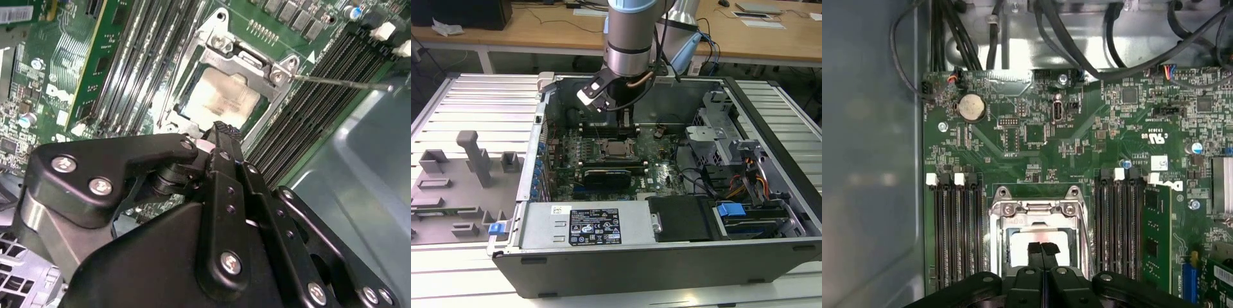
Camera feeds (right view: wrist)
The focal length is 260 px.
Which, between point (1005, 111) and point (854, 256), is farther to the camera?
point (1005, 111)

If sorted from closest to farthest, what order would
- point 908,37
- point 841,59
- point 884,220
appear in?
point 841,59
point 884,220
point 908,37

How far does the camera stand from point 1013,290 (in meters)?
0.093

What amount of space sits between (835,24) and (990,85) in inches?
4.10

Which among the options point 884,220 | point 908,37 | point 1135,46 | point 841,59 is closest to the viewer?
point 841,59

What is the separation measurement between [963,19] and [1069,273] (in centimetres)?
21.4

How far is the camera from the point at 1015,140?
19.9 centimetres

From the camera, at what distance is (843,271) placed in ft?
0.388

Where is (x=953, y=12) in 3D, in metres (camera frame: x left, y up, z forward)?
(0.058, 0.117, 0.205)

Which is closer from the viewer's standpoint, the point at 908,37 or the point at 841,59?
the point at 841,59

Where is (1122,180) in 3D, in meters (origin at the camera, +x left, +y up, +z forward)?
(-0.072, -0.018, 0.190)

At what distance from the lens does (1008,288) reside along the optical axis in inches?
4.10

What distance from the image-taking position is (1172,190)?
19.7 cm

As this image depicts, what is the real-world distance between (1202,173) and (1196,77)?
0.243ft

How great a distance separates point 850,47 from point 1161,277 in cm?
22.7

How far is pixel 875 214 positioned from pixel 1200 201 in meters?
0.228

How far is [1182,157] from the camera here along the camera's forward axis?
196 millimetres

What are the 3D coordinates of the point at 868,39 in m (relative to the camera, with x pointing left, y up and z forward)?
(0.086, 0.065, 0.138)

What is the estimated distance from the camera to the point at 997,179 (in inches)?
7.84

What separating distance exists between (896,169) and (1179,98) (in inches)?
8.44

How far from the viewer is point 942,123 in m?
0.199

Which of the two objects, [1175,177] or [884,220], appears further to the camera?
[1175,177]

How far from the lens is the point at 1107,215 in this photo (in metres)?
0.195
